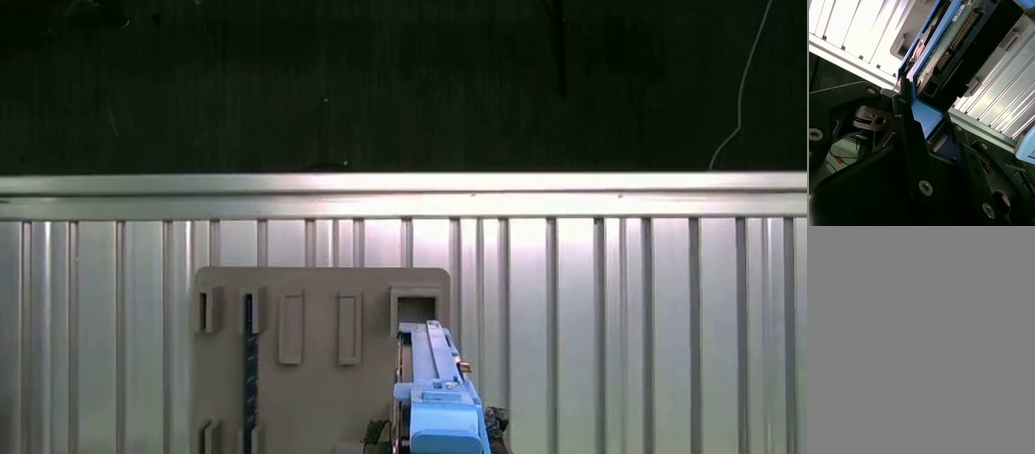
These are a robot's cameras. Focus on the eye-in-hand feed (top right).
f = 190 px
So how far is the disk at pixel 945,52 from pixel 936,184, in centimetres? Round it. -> 8 centimetres
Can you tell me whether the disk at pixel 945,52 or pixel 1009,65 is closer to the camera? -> the disk at pixel 945,52
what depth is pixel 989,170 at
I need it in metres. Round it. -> 0.11 metres
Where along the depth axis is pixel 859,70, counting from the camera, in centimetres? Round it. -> 39 centimetres
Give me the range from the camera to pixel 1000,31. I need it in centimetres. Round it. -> 11 centimetres
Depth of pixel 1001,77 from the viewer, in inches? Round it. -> 17 inches
